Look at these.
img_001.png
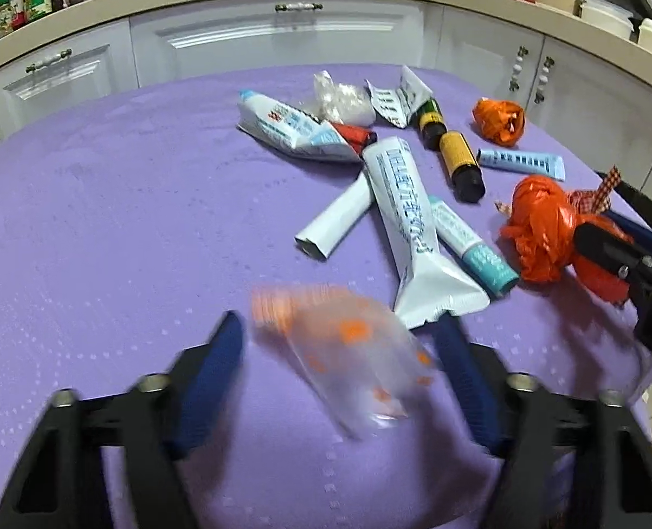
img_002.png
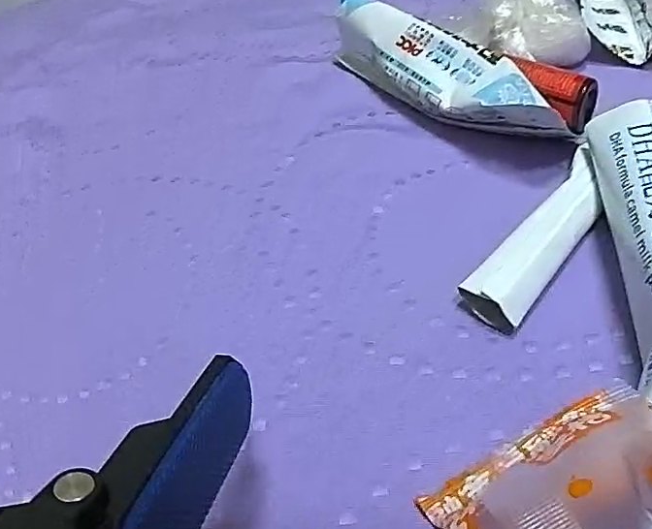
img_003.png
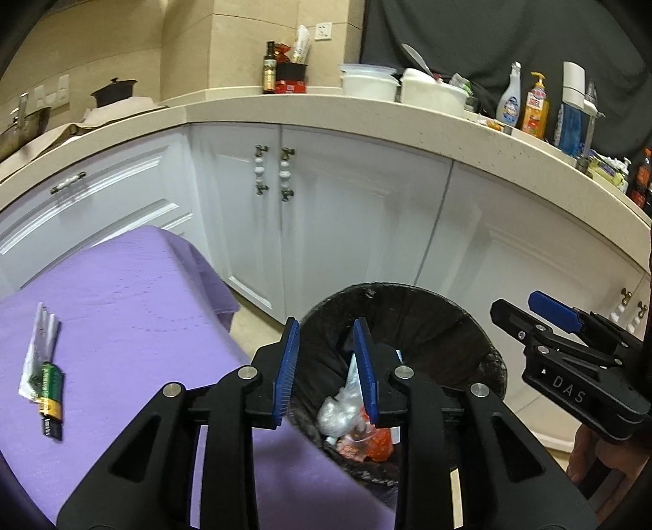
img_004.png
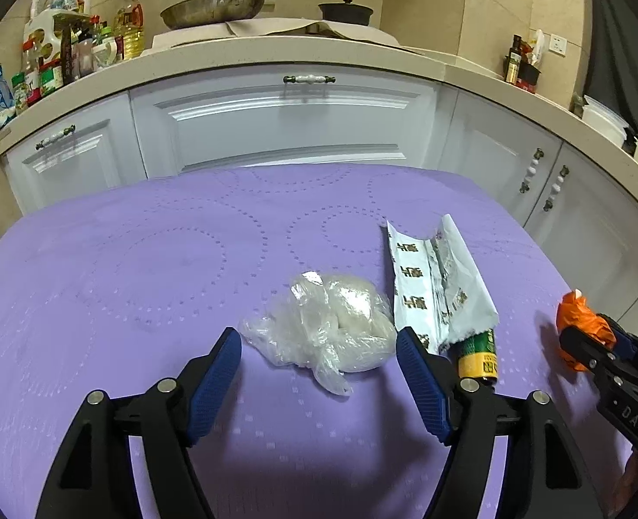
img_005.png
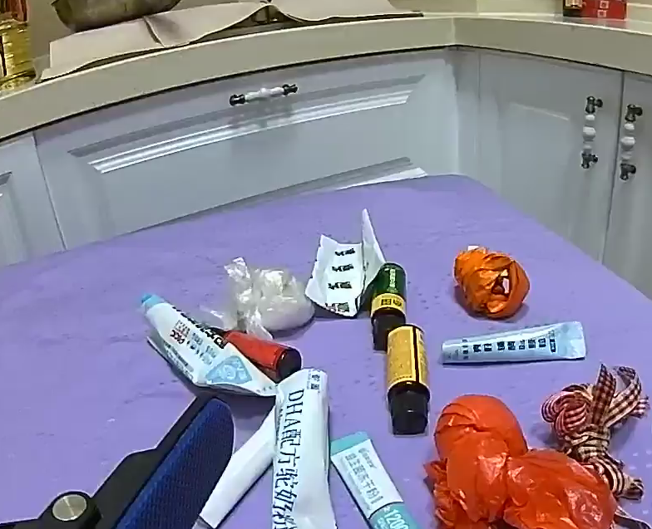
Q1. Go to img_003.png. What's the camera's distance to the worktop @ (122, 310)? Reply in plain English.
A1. The worktop @ (122, 310) sits about 18.9 centimetres away.

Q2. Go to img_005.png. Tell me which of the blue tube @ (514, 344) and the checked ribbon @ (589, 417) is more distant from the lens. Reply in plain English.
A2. The blue tube is deeper.

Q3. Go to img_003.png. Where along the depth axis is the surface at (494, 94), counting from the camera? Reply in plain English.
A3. It's roughly 58.4 centimetres from the lens.

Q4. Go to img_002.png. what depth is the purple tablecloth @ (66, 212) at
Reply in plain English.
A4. It's about 23.1 centimetres away.

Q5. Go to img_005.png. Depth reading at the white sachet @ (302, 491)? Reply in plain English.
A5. It's roughly 21.0 centimetres from the lens.

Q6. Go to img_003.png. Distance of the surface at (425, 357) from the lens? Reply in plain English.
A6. Approximately 36.8 centimetres.

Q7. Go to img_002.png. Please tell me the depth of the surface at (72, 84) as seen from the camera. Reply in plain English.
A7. Roughly 31.9 centimetres.

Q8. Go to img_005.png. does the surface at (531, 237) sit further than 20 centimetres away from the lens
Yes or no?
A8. yes

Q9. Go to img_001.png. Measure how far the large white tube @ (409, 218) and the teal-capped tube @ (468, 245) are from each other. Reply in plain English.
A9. The distance is about 4.2 centimetres.

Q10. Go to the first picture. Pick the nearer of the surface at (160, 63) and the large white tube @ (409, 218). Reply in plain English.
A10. Pretty sure it's the large white tube @ (409, 218).

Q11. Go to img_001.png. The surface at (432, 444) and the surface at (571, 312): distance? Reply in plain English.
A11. 11.4 centimetres or so.

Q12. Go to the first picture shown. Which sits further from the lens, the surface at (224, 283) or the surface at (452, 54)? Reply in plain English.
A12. I'd go with the surface at (452, 54).

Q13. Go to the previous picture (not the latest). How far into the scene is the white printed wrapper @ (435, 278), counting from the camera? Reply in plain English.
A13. Around 17.9 centimetres.

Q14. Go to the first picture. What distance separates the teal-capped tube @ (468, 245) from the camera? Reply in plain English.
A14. Looks like 17.3 centimetres.

